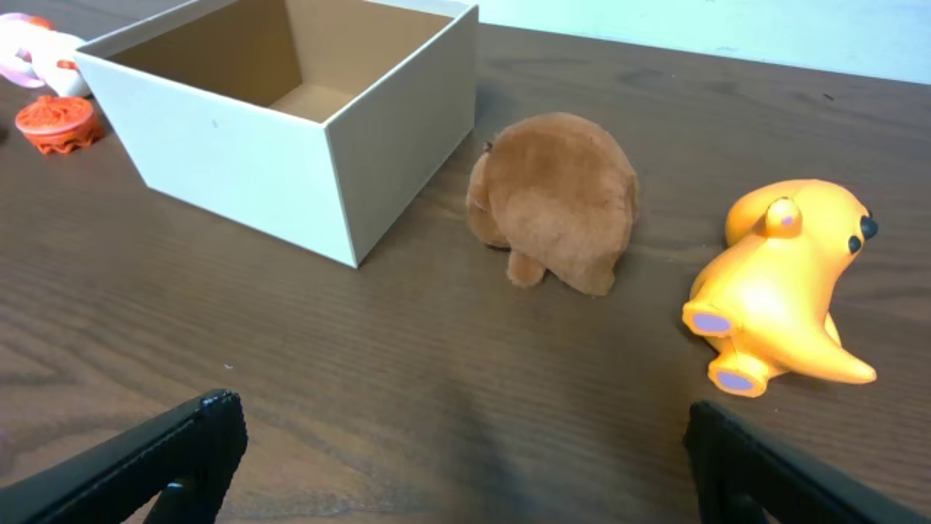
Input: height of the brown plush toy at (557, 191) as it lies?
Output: Its top is 0.087 m up.
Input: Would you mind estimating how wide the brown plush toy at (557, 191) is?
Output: Close to 0.093 m.
